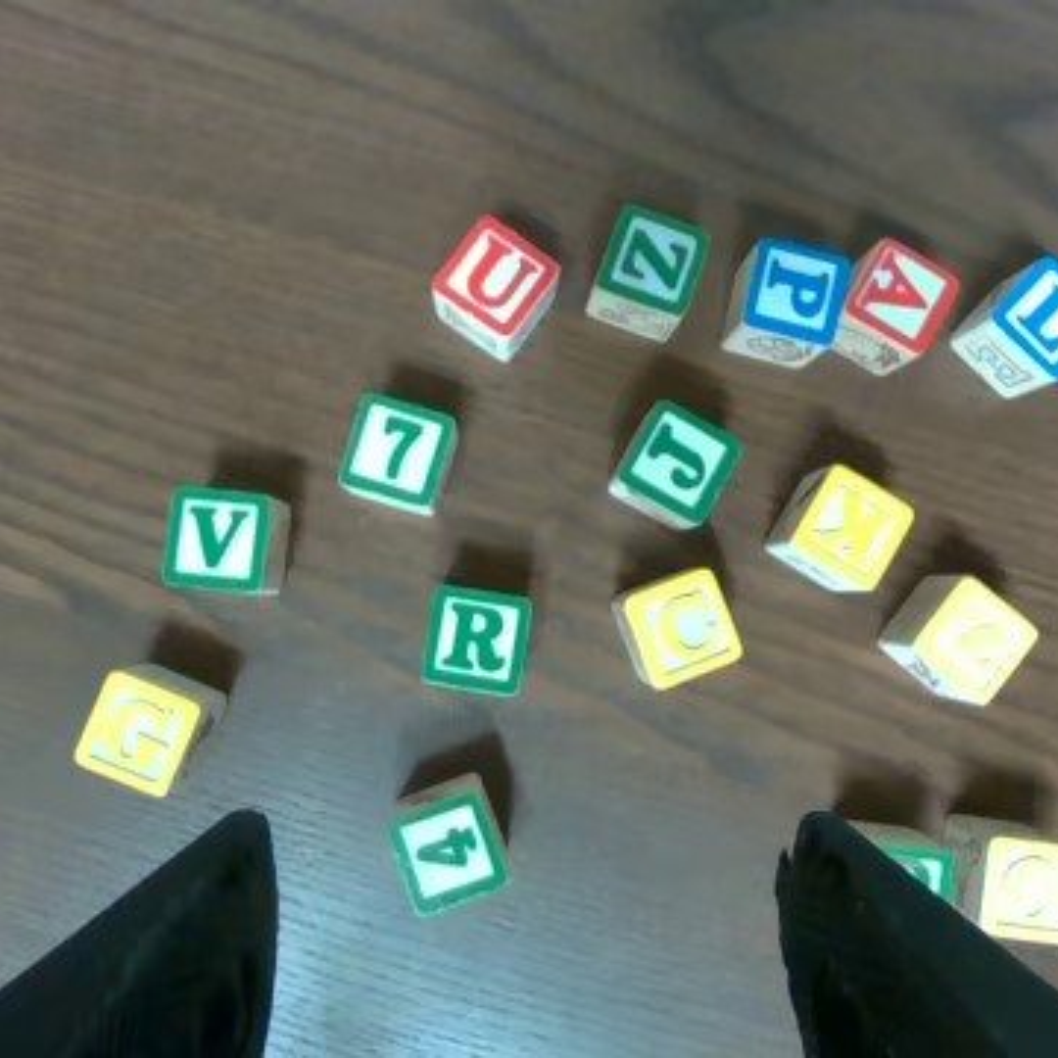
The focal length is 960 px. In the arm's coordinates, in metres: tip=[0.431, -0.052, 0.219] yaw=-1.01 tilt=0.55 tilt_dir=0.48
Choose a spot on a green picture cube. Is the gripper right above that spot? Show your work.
Green picture cube: at (471, 650)
Where the gripper would land: (480, 695)
Gap right in the picture: about -0.003 m
Gap up in the picture: about 0.015 m
Picture right, in the arm's axes = (cos(yaw), sin(yaw)) = (cos(-1.01), sin(-1.01)) = (0.532, -0.847)
Picture up, in the arm's axes = (-sin(yaw), cos(yaw)) = (0.847, 0.532)
Move = gap right * picture right + gap up * picture up = -0.003 * (0.532, -0.847) + 0.015 * (0.847, 0.532) = (0.011, 0.011) m
New position = tip + move = (0.431, -0.052) + (0.011, 0.011) = (0.442, -0.041) m
Distance to move = sqrt(0.011^2 + 0.011^2) = 0.016 m
Lined up (within 0.02 m)? 0.016 < 0.02, so yes
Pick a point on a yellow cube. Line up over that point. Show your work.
Yellow cube: at (674, 612)
Where the gripper would land: (480, 695)
Gap right in the picture: about 0.058 m
Gap up in the picture: about 0.027 m
Picture right, in the arm's axes = (cos(yaw), sin(yaw)) = (cos(-1.01), sin(-1.01)) = (0.532, -0.847)
Picture up, in the arm's axes = (-sin(yaw), cos(yaw)) = (0.847, 0.532)
Move = gap right * picture right + gap up * picture up = 0.058 * (0.532, -0.847) + 0.027 * (0.847, 0.532) = (0.054, -0.035) m
New position = tip + move = (0.431, -0.052) + (0.054, -0.035) = (0.485, -0.087) m
Distance to move = sqrt(0.054^2 + (-0.035)^2) = 0.064 m
Lined up before the move (within 0.02 m)? 0.064 >= 0.02, so no
